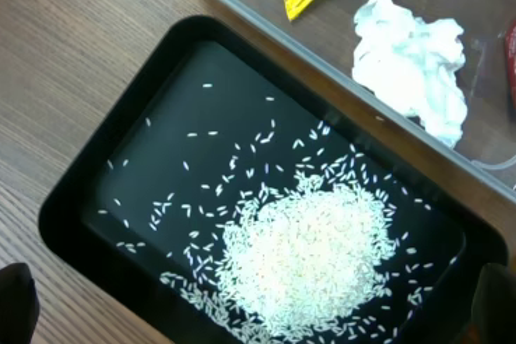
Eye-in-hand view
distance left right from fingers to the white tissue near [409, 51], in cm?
right 9.7 cm
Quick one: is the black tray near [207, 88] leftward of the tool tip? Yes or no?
yes
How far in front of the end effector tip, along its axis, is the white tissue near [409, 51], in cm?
21.7 cm
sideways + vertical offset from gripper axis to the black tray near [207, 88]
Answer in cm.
left 3.8 cm; down 4.8 cm
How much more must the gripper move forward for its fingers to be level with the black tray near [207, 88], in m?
0.238 m
